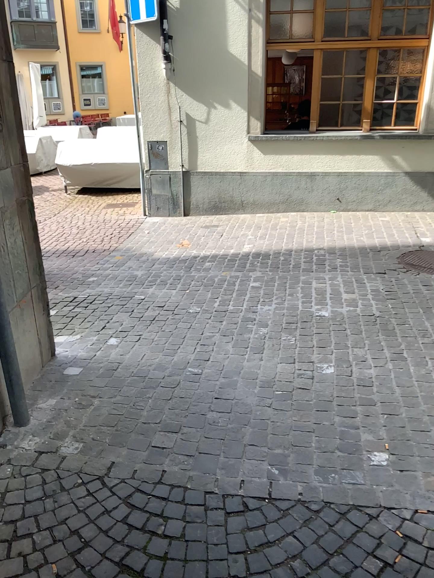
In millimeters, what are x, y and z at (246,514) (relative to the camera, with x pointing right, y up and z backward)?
(121, -928, -1918)

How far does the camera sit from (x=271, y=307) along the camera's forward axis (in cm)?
397

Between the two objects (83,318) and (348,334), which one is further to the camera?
(83,318)

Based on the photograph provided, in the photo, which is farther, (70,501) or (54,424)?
(54,424)

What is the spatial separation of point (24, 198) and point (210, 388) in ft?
5.18

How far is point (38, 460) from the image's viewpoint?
219 centimetres

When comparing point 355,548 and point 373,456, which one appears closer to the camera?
point 355,548

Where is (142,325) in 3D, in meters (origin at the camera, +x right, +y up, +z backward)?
(-0.56, -0.33, -3.68)

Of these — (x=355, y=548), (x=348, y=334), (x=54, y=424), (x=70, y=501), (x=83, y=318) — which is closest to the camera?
(x=355, y=548)

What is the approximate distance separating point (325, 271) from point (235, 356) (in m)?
1.94

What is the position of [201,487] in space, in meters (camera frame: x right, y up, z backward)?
(-0.06, -0.88, -2.06)

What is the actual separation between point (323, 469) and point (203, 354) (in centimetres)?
126

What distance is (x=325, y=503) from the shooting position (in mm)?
1964

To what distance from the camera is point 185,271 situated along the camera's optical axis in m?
4.91

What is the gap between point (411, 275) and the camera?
15.0 feet

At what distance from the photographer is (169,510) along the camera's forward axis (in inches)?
76.3

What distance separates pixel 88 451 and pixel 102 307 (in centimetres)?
195

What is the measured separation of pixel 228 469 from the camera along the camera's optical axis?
217cm

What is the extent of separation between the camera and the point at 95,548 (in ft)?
5.78

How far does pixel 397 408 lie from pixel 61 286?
3.34 meters

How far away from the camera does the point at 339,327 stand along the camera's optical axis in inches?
140

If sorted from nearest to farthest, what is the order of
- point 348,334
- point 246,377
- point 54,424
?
point 54,424
point 246,377
point 348,334

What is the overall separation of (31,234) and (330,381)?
2.04 m
